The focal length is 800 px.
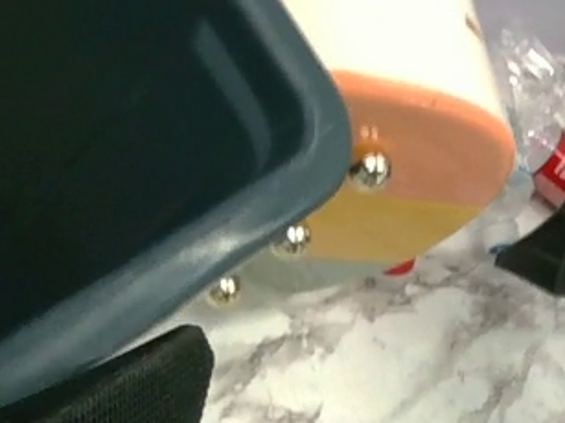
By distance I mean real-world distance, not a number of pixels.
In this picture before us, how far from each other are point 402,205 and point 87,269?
0.213 meters

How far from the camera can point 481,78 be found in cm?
37.6

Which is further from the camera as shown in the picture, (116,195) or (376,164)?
(376,164)

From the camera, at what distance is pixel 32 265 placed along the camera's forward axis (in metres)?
0.274

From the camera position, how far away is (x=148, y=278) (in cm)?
14.0

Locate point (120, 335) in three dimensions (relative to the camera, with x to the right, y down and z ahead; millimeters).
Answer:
(-24, 20, 134)

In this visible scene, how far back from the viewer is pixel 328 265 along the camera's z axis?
1.608 feet

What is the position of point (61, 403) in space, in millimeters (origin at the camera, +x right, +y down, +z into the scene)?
(-27, 25, 110)

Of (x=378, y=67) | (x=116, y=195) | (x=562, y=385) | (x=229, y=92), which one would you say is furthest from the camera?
(x=562, y=385)

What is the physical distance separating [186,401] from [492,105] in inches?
10.70

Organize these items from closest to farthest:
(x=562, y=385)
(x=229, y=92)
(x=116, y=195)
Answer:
(x=229, y=92) → (x=116, y=195) → (x=562, y=385)

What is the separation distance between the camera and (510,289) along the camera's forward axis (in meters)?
0.683

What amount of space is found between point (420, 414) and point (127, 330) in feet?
1.579

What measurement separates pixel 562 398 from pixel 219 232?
0.588m

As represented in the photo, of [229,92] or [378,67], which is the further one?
[378,67]

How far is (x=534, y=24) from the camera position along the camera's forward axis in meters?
0.796

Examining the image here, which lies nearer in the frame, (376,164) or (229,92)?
(229,92)

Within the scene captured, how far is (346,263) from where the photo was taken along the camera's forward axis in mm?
489

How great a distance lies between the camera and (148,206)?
0.720 ft

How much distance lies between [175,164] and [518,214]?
0.561 metres

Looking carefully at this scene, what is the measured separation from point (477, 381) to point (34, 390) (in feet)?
1.779

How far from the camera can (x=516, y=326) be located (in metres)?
0.667

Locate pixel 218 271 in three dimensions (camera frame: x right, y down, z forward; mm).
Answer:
(-11, 11, 150)
